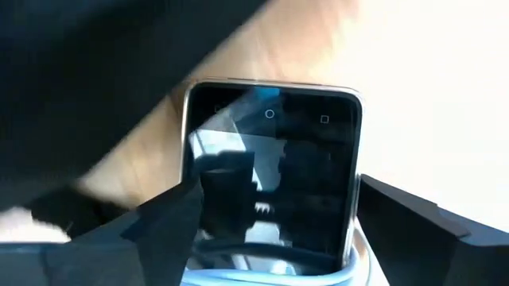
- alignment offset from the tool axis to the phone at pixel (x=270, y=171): Left by 0.4cm; up by 0.9cm.
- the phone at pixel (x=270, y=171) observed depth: 10.3cm.
